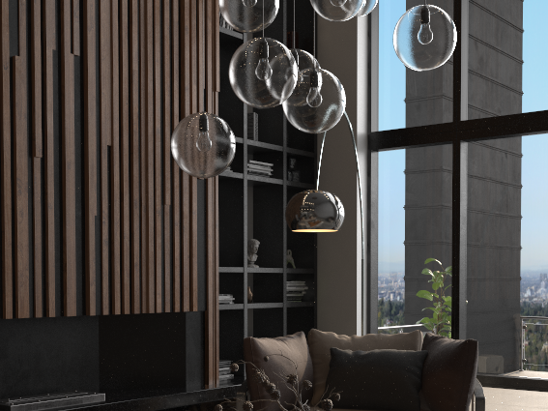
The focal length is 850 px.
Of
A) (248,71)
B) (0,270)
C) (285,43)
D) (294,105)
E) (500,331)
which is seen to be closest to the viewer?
(248,71)

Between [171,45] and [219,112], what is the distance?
104cm

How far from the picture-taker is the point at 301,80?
10.4 feet

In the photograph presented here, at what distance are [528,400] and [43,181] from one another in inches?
156

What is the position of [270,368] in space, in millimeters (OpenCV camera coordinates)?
(-24, 976, 4995)

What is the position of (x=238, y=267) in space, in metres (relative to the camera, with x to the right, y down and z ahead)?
(-0.28, 0.49, 6.71)

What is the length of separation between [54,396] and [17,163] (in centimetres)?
149

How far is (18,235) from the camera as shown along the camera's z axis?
4.97m

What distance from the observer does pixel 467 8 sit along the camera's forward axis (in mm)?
7100

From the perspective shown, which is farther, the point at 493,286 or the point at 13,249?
the point at 493,286

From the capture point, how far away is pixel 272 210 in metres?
7.27

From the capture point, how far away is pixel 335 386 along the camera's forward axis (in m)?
5.25

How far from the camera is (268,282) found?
7.25 metres

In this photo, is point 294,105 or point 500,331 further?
point 500,331

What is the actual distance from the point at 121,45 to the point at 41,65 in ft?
2.16

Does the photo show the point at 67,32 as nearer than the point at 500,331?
Yes

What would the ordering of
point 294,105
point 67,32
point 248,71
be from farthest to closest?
1. point 67,32
2. point 294,105
3. point 248,71

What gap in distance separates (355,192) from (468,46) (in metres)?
1.50

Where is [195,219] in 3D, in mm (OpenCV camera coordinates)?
(-560, 102, 6119)

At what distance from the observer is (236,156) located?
22.6 feet

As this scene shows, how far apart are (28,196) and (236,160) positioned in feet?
7.09

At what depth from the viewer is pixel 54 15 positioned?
533 centimetres

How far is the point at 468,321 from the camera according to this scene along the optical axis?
686cm
